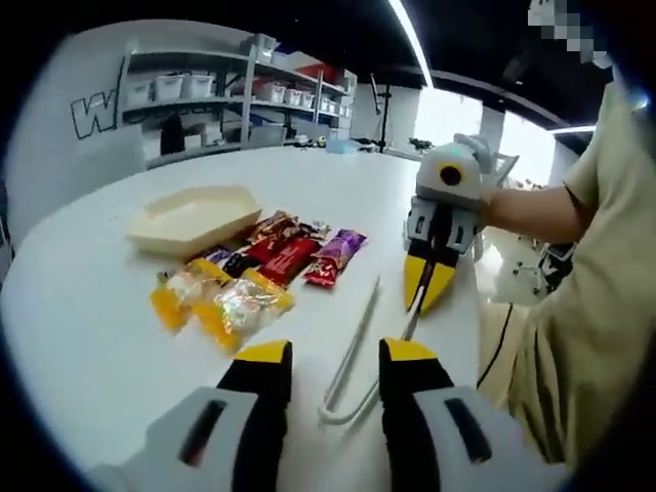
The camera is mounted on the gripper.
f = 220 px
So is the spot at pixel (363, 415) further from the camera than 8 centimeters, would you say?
yes
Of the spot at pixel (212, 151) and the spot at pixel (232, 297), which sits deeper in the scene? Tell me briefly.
That's the spot at pixel (212, 151).
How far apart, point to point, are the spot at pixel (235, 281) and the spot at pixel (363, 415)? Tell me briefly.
Roughly 14.1 centimeters.
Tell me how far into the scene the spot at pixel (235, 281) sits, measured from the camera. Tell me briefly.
16.8 centimeters from the camera.
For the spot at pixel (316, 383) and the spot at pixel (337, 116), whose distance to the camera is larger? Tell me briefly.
The more distant is the spot at pixel (337, 116).
